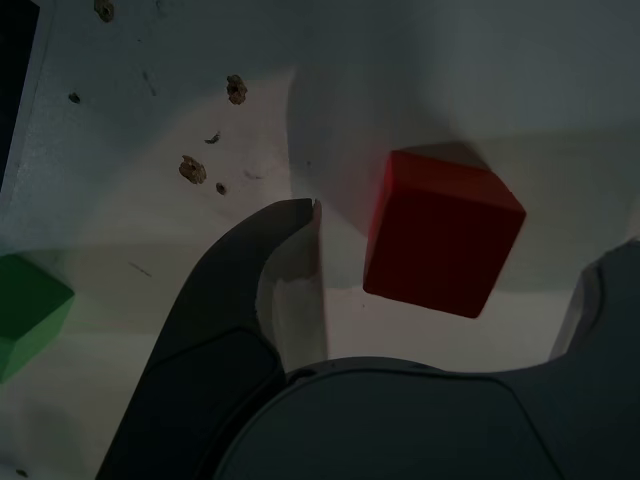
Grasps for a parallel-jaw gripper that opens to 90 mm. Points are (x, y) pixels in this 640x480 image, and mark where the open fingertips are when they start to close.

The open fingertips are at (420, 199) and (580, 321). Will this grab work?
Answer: No

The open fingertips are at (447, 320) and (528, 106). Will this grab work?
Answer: Yes

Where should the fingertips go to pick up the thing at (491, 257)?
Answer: [[357, 130], [512, 279]]

